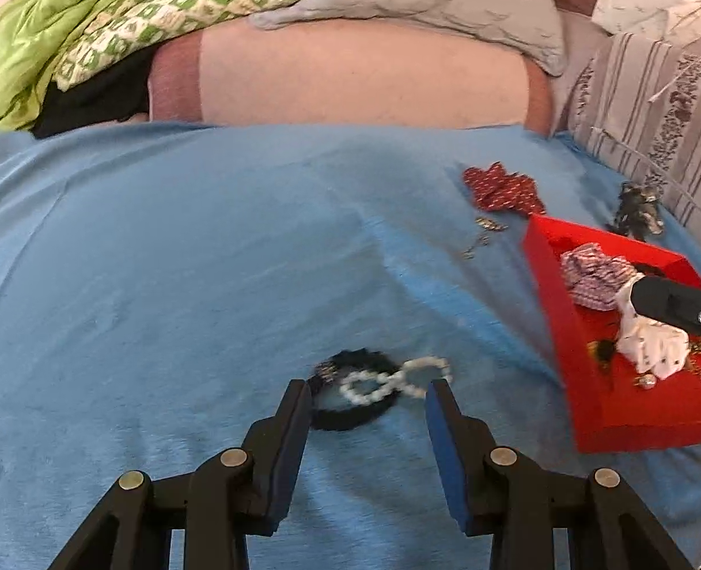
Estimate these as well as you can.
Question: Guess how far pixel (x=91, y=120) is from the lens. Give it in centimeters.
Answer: 44.6

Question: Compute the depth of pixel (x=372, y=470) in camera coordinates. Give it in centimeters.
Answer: 15.9

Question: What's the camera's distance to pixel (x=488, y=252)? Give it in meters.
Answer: 0.311

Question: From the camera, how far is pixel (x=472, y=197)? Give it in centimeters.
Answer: 37.2

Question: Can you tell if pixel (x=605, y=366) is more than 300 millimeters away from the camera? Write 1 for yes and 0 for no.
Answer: 0

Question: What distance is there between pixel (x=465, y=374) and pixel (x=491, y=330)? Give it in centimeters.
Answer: 4.2

